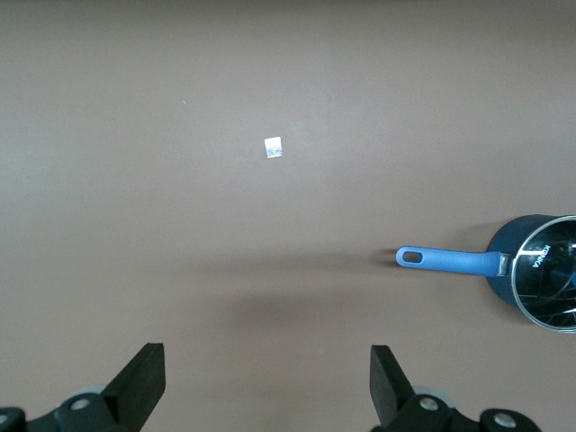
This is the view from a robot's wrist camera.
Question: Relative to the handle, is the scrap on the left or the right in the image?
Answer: Left.

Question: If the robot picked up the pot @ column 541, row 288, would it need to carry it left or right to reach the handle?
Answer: Left.

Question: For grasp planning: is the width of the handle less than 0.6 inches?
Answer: No.

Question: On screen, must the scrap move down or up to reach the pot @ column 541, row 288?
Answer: Down.

